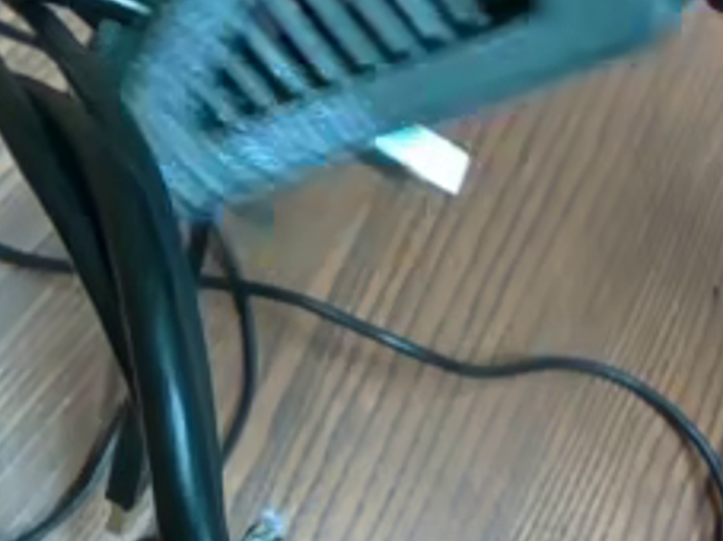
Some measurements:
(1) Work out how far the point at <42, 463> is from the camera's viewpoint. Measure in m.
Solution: 0.352m.
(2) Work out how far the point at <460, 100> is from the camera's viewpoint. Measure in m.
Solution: 0.146m.
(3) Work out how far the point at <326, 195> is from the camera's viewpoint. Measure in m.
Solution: 0.428m.
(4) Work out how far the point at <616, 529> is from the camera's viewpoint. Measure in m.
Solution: 0.433m.
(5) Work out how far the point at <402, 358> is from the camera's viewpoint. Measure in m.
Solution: 0.419m.
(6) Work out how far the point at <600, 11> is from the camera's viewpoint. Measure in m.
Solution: 0.141m.
